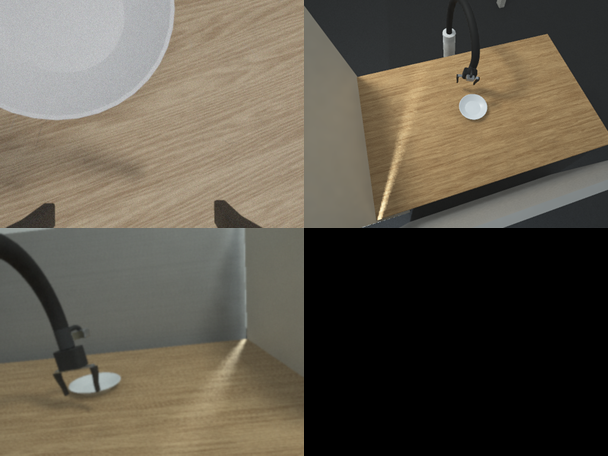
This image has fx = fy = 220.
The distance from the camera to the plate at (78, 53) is 175 millimetres.
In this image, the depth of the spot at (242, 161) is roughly 203 millimetres.
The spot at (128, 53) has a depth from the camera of 176 millimetres.
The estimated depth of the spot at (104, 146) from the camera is 183 millimetres.
